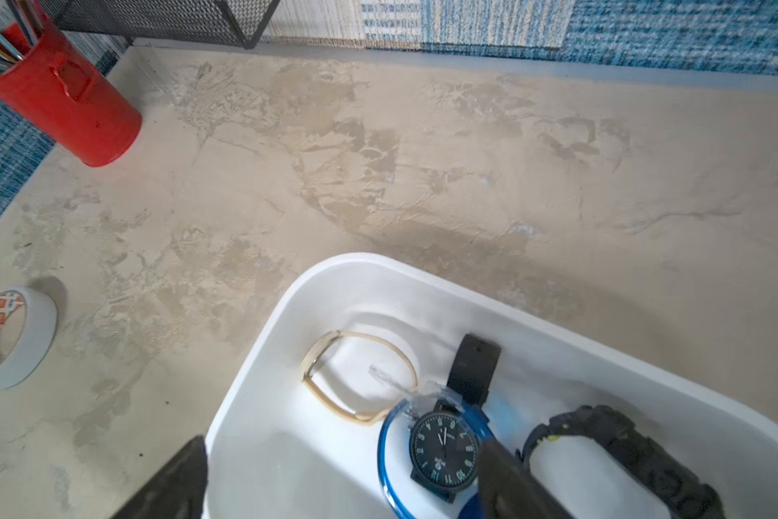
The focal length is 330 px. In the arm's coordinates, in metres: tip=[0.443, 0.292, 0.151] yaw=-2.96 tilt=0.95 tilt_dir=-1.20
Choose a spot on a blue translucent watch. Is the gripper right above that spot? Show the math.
Blue translucent watch: pixel (441, 456)
Spot straight below the gripper: (399, 457)
Gap right in the image: about 0.027 m
Gap up in the image: about 0.001 m
Image right, in the arm's axes = (cos(yaw), sin(yaw)) = (cos(-2.96), sin(-2.96)) = (-0.984, -0.181)
Image up, in the arm's axes = (-sin(yaw), cos(yaw)) = (0.181, -0.984)
Move = gap right * image right + gap up * image up = 0.027 * (-0.984, -0.181) + 0.001 * (0.181, -0.984) = (-0.026, -0.006) m
Goal = tip + move = (0.443, 0.292) + (-0.026, -0.006) = (0.417, 0.286) m
Length of the move = sqrt((-0.026)^2 + (-0.006)^2) = 0.027 m
Lined up (within 0.02 m)? 0.027 >= 0.02, so no
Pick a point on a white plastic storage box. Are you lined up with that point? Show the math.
White plastic storage box: pixel (387, 262)
Spot straight below the gripper: (399, 457)
Gap right in the image: about 0.008 m, ignoring height (the point only appears left of the landing spot because of the viewpoint)
Gap up in the image: about 0.093 m
Image right, in the arm's axes = (cos(yaw), sin(yaw)) = (cos(-2.96), sin(-2.96)) = (-0.984, -0.181)
Image up, in the arm's axes = (-sin(yaw), cos(yaw)) = (0.181, -0.984)
Move = gap right * image right + gap up * image up = 0.008 * (-0.984, -0.181) + 0.093 * (0.181, -0.984) = (0.009, -0.093) m
Goal = tip + move = (0.443, 0.292) + (0.009, -0.093) = (0.452, 0.199) m
Length of the move = sqrt(0.009^2 + (-0.093)^2) = 0.093 m
Lined up (within 0.02 m)? 0.093 >= 0.02, so no
